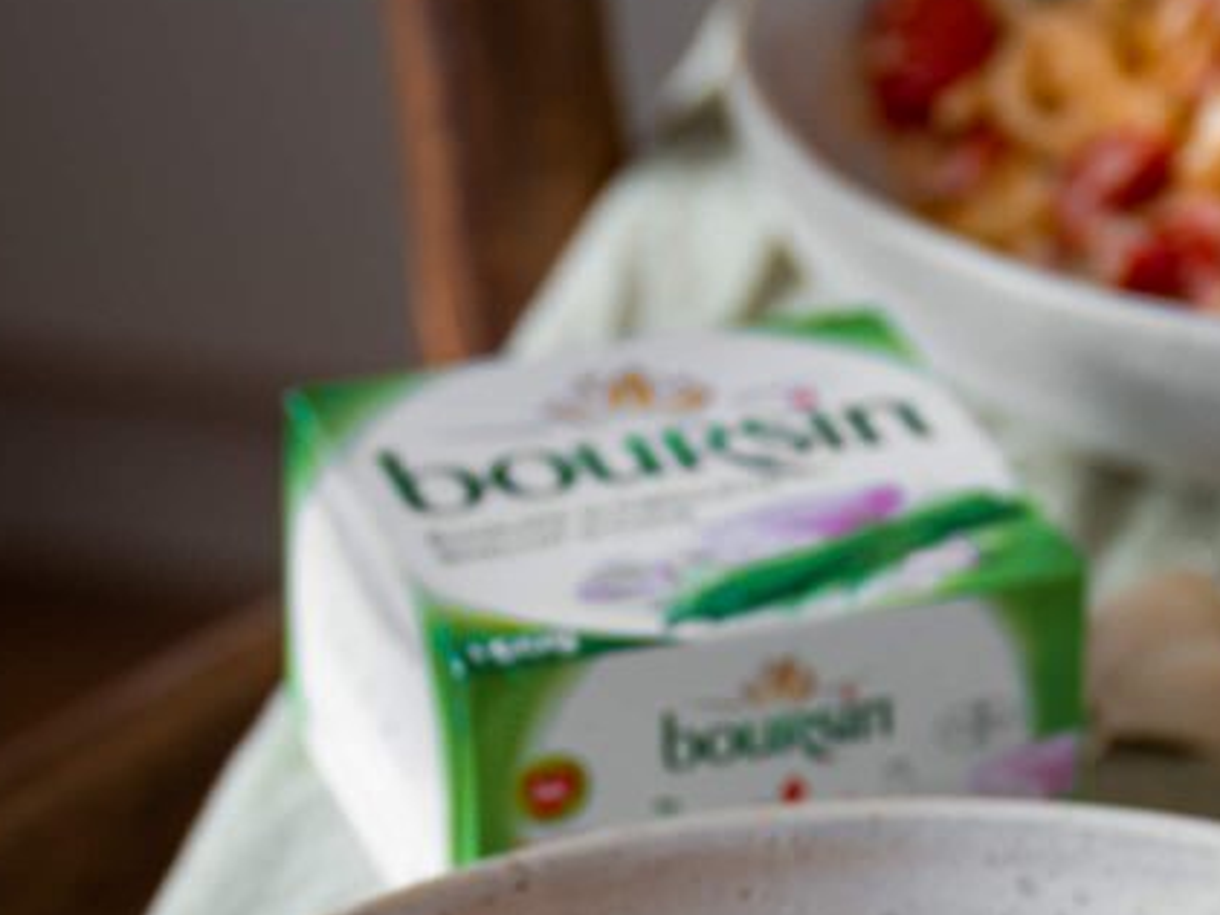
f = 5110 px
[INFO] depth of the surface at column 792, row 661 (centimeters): 62.4
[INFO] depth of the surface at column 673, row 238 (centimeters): 79.8
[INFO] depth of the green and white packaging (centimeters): 62.5
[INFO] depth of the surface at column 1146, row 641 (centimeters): 67.2
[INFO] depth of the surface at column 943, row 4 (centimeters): 79.0
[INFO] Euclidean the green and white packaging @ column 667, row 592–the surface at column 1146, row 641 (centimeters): 7.8
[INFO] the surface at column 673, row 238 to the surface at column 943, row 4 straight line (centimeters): 5.5
